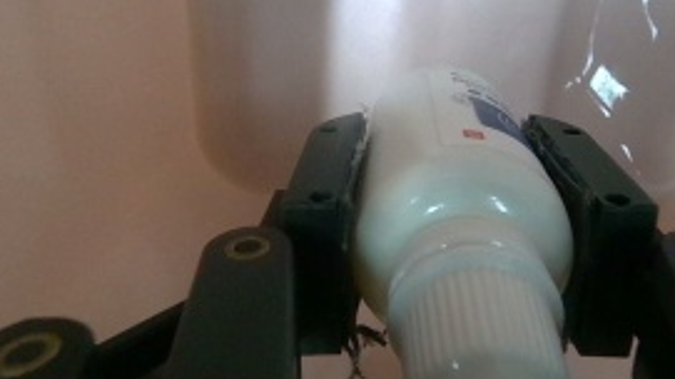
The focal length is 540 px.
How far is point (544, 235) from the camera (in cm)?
7.6
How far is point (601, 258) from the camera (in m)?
0.076
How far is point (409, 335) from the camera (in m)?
0.064
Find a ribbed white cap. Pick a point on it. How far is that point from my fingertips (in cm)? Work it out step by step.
Where the fingertips would meet: pixel (432, 178), depth ~ 11.2 cm
Ribbed white cap: pixel (479, 367), depth ~ 5.8 cm
Ahead = object depth - fingertip depth = 5.8 - 11.2 = -5.4 cm
Right of the fingertips ~ 0.1 cm
Down from the fingertips ~ 1.6 cm
Straight-line distance = sqrt(ahead**2 + right**2 + down**2) = sqrt((-5.4)**2 + 0.1**2 + 1.6**2) = 5.6 cm
